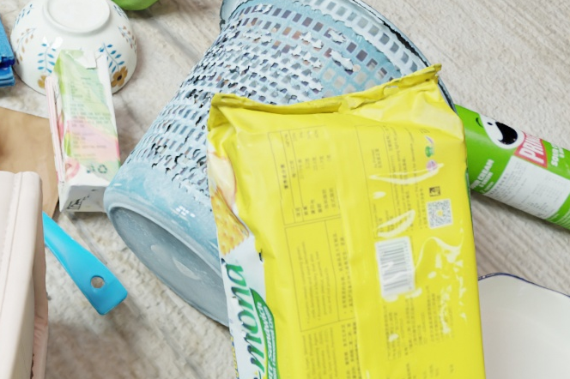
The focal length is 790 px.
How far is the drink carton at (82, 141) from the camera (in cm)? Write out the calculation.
Edges: (73, 49), (94, 212)
True size ≈ 13.0 cm
Size in the image = √((94 - 73)² + (212 - 49)²) = 164 px
Distance = focal length × true size / size in the image = 790 × 13.0 / 164 = 62.6 cm
